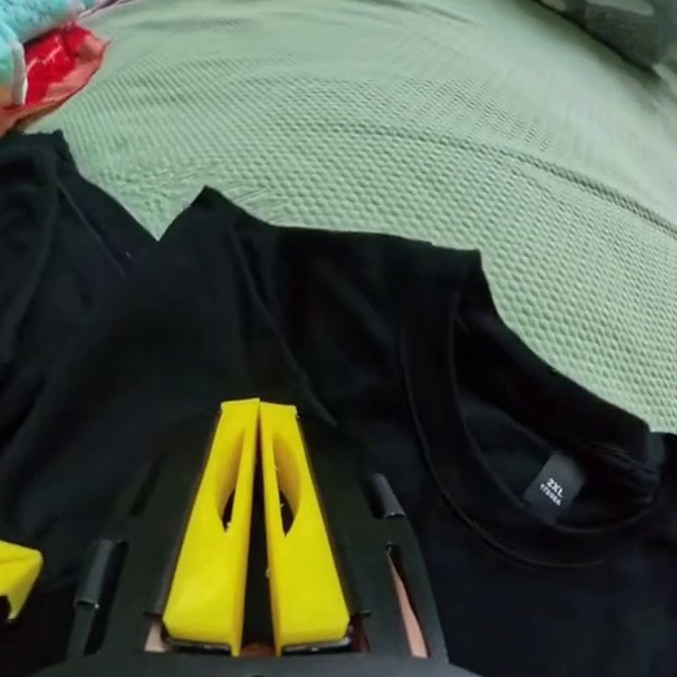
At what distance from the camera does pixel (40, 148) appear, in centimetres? Around 18.0 cm
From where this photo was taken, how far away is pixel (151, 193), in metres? Around 0.192 m
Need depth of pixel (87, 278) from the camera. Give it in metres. Around 0.145 m
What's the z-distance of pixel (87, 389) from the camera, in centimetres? Around 12.5 cm
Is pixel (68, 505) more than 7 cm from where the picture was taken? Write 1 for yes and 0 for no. 1
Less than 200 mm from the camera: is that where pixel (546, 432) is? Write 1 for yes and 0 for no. 1
